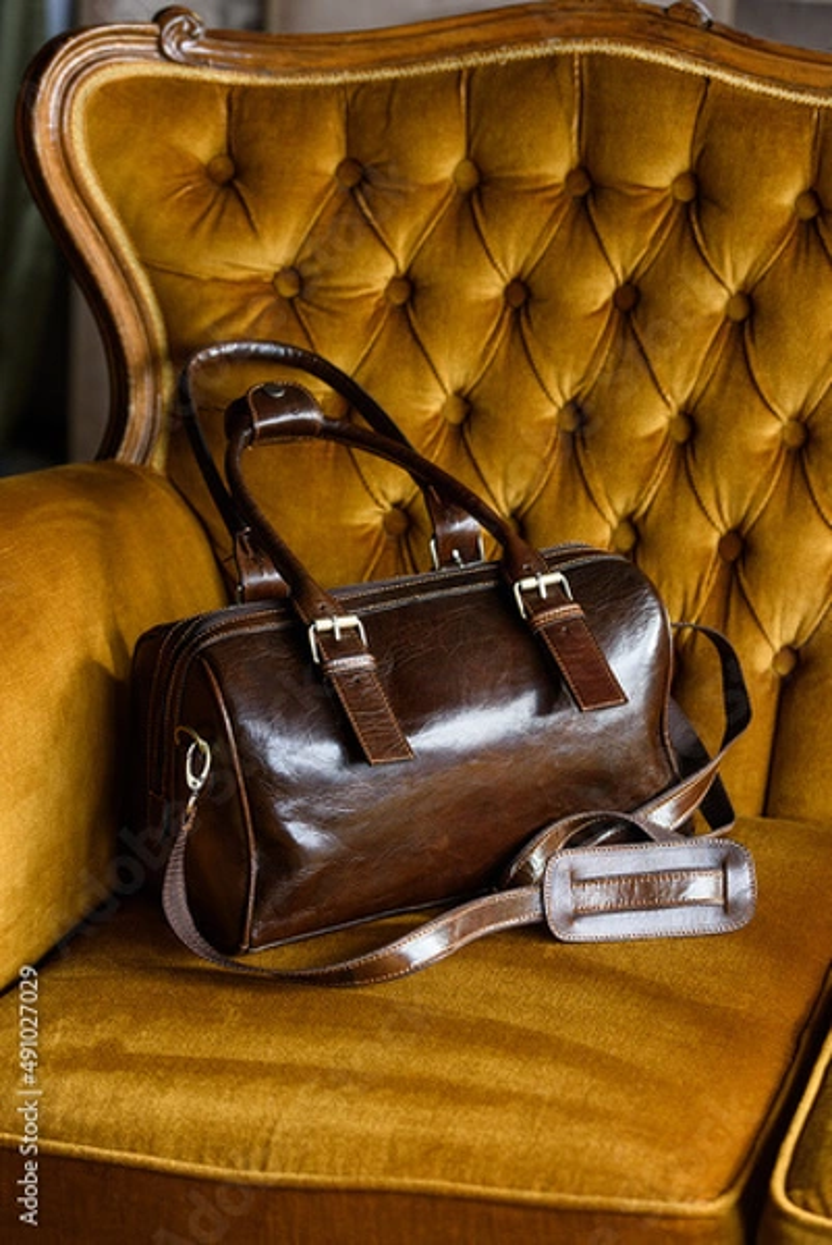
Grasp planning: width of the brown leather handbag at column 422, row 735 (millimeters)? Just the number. 334
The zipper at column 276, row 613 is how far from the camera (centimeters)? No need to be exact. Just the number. 163
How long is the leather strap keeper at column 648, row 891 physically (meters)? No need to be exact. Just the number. 0.14
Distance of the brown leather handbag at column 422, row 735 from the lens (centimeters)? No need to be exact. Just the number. 161
